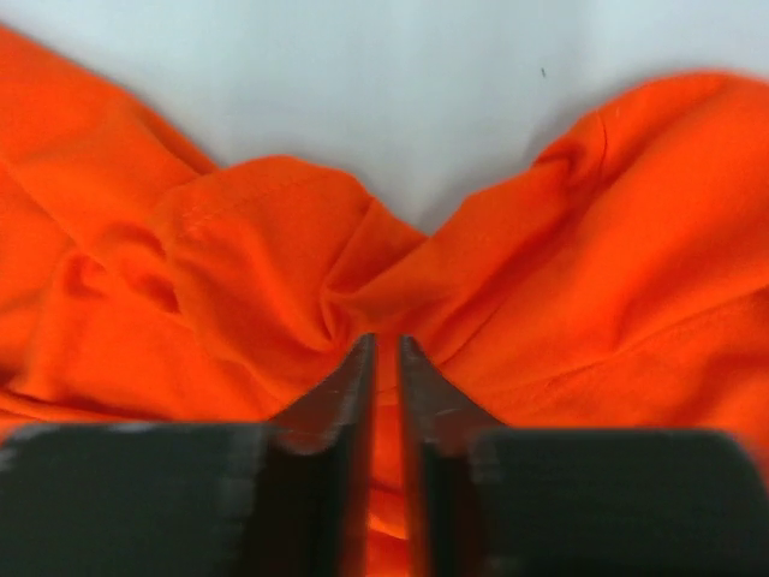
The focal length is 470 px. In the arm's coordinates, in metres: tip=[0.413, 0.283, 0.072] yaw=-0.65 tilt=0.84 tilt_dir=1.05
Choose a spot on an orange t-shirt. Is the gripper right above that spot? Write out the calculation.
Orange t-shirt: pixel (577, 241)
Going straight down, the gripper lands at: (399, 330)
Offset right in the picture ≈ 0.066 m
Offset up in the picture ≈ 0.034 m
Picture right, in the arm's axes = (cos(yaw), sin(yaw)) = (cos(-0.65), sin(-0.65)) = (0.796, -0.605)
Picture up, in the arm's axes = (-sin(yaw), cos(yaw)) = (0.605, 0.796)
Move = offset right · picture right + offset up · picture up = 0.066 · (0.796, -0.605) + 0.034 · (0.605, 0.796) = (0.073, -0.013) m
Goal = tip + move = (0.413, 0.283) + (0.073, -0.013) = (0.486, 0.270) m
Distance to move = √(0.073² + (-0.013)²) = 0.074 m
Lined up (within 0.02 m)? 0.074 ≥ 0.02, so no
